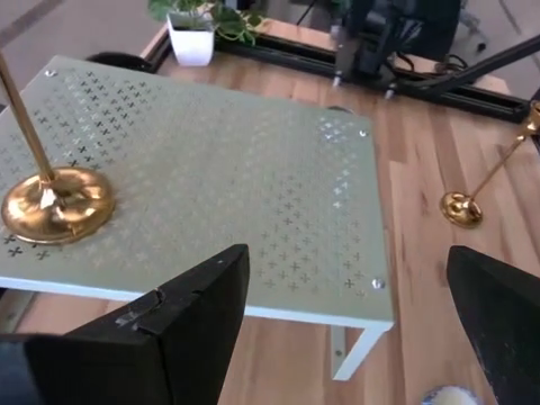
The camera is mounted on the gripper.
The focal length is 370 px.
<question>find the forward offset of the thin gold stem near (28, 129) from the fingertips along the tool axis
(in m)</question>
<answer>Around 0.106m</answer>
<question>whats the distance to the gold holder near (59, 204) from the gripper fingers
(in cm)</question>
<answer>Around 21.9cm</answer>
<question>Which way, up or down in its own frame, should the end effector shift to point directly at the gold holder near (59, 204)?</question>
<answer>Down</answer>
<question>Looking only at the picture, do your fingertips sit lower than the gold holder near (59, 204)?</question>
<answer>Yes</answer>
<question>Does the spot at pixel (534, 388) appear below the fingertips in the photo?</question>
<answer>Yes</answer>
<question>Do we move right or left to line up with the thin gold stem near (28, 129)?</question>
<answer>Left</answer>
